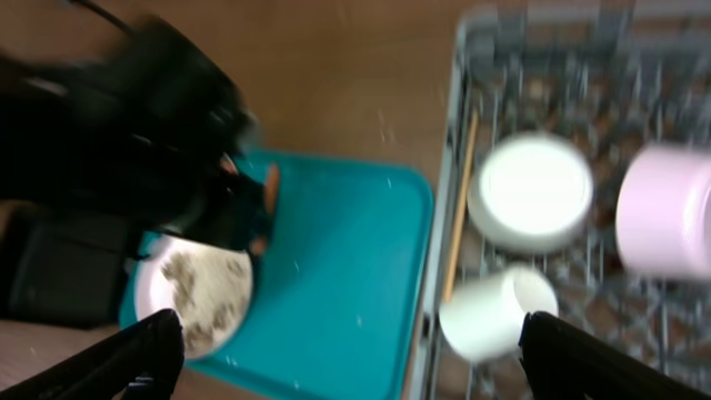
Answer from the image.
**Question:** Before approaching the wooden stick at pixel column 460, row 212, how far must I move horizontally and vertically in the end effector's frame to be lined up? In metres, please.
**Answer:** Right 0.114 m, then down 0.103 m.

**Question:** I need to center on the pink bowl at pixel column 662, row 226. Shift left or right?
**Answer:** Right.

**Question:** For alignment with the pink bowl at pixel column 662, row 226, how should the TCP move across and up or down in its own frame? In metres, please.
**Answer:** Right 0.242 m, then down 0.064 m.

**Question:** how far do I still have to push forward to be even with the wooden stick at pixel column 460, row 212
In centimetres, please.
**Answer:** 27.3 cm.

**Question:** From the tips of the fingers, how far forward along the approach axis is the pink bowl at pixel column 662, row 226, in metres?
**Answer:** 0.174 m.

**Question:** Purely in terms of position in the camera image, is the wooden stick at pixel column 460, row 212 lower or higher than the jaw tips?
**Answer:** Higher.

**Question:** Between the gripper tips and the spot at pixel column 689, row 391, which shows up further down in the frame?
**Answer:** The spot at pixel column 689, row 391.

